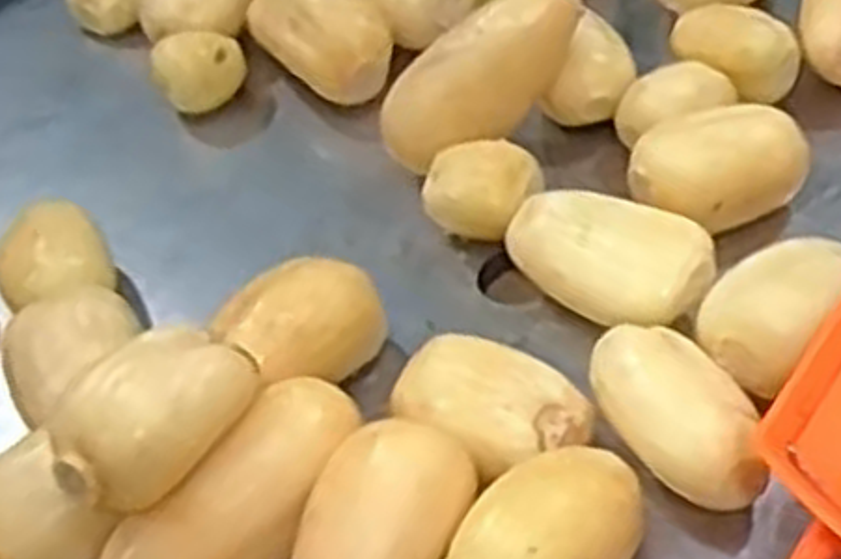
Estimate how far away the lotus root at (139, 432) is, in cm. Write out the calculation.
Endpoints: (67, 491), (217, 340)
Real size ≈ 11.5 cm
Size in pixels = √((217 − 67)² + (491 − 340)²) = 213 px
Focal length ≈ 1290 px
Distance = focal length × real size / size in pixels = 1290 × 11.5 / 213 = 69.6 cm
